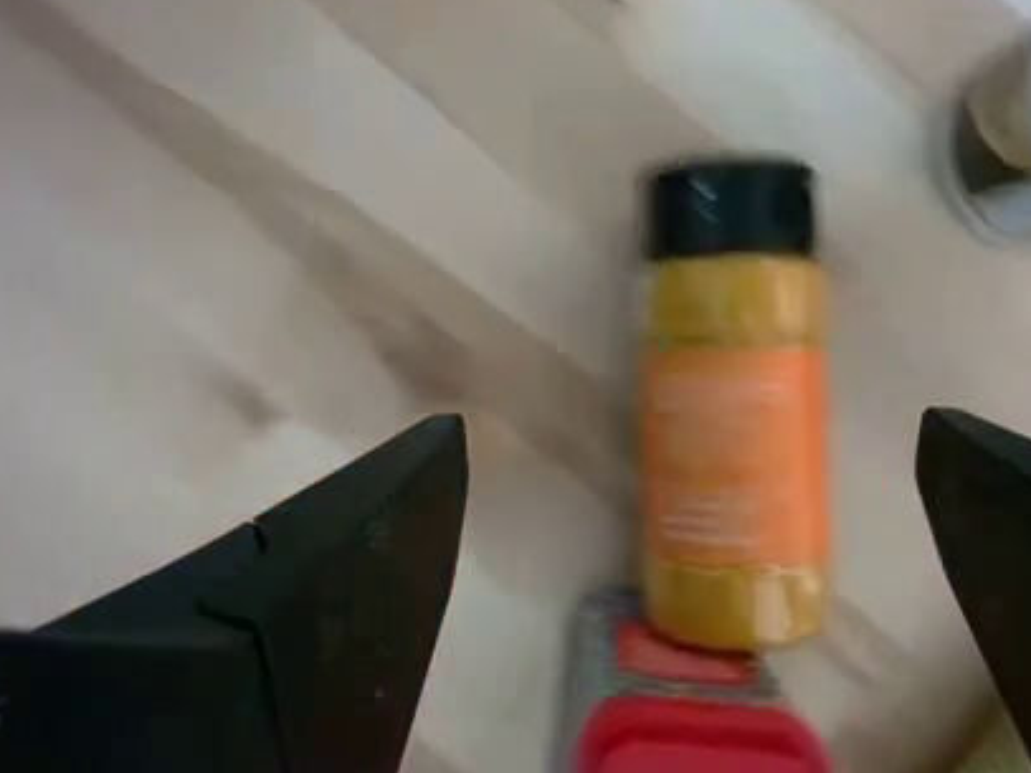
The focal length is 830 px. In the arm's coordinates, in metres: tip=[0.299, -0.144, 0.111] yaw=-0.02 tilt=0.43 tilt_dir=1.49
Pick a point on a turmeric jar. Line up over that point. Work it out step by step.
Turmeric jar: at (730, 401)
Spot straight below the gripper: (669, 420)
Gap right in the image ≈ 0.013 m
Gap up in the image ≈ 0.005 m
Image right, in the arm's axes = (cos(yaw), sin(yaw)) = (cos(-0.02), sin(-0.02)) = (1.000, -0.020)
Image up, in the arm's axes = (-sin(yaw), cos(yaw)) = (0.020, 1.000)
Move = gap right * image right + gap up * image up = 0.013 * (1.000, -0.020) + 0.005 * (0.020, 1.000) = (0.013, 0.005) m
New position = tip + move = (0.299, -0.144) + (0.013, 0.005) = (0.312, -0.139) m
Distance to move = sqrt(0.013^2 + 0.005^2) = 0.014 m
Lined up already (within 0.02 m)? 0.014 < 0.02, so yes
